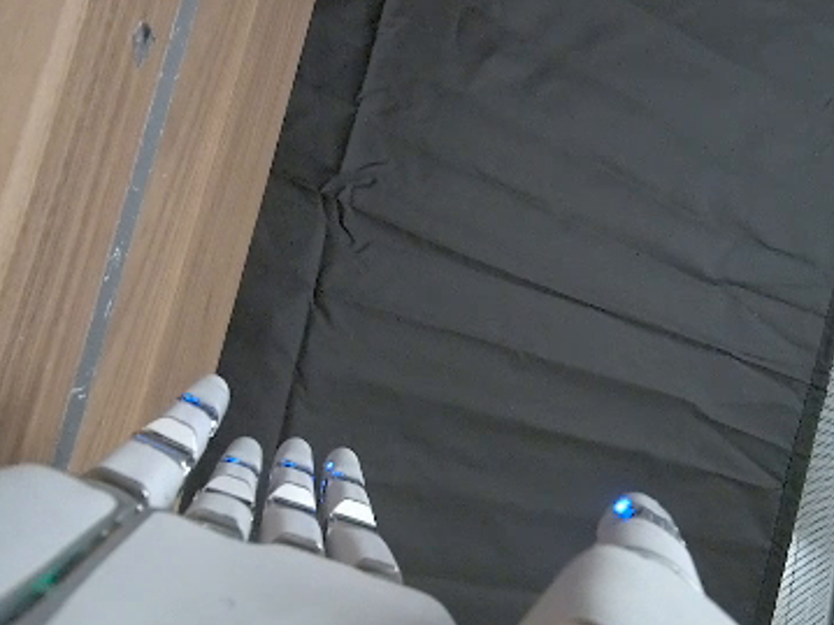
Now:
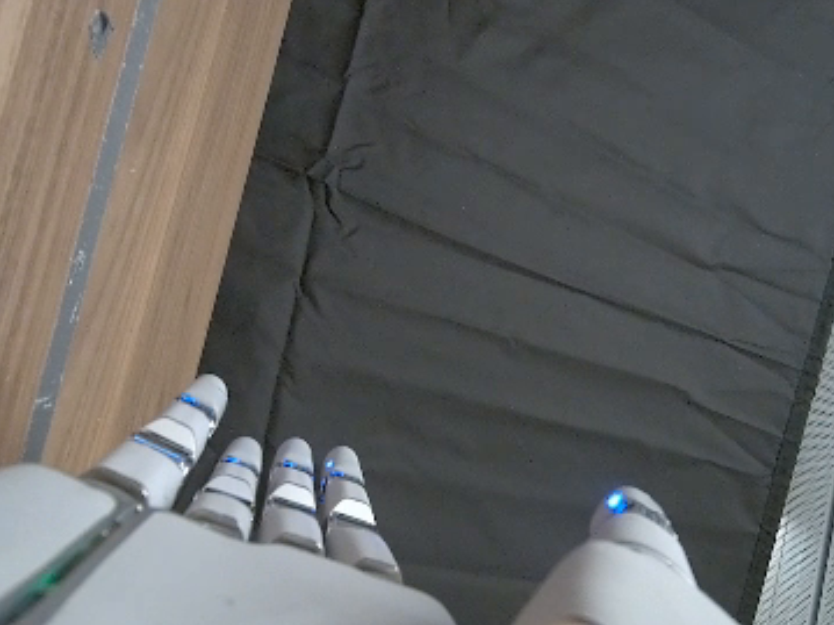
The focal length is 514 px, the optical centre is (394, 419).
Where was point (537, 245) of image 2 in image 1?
[545, 259]
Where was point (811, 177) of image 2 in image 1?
[813, 194]
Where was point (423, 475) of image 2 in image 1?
[434, 485]
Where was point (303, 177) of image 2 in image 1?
[316, 194]
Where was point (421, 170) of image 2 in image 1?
[431, 188]
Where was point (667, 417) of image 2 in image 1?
[676, 428]
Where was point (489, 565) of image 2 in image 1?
[500, 577]
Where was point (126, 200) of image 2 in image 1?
[158, 204]
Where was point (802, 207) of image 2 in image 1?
[805, 223]
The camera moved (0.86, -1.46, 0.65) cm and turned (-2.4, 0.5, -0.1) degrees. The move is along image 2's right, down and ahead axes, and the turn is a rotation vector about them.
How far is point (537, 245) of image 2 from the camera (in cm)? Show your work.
Match in image 1: (545, 259)
Lens distortion: small, but non-square pixels can throw off triangulation
Depth by eye ~ 68.3 cm
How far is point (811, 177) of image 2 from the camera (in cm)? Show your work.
Match in image 1: (813, 194)
Lens distortion: small, but non-square pixels can throw off triangulation
Depth by eye ~ 75.7 cm
